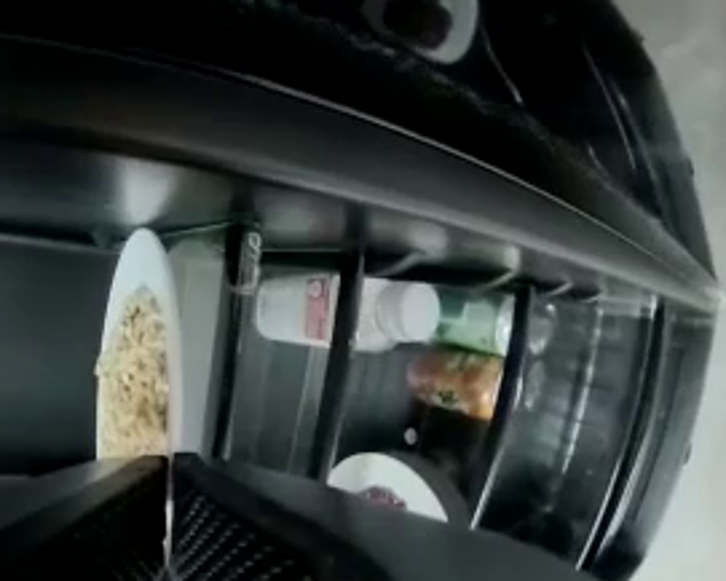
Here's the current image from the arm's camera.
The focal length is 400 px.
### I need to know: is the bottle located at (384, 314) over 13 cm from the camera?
Yes

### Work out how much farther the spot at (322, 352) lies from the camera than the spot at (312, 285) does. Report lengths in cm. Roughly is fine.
11 cm

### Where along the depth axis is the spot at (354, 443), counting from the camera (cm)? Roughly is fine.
50 cm

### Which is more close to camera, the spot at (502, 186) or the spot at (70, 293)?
The spot at (502, 186)

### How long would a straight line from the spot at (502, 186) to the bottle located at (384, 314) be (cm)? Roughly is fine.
19 cm

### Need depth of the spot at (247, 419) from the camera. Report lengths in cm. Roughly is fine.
40 cm

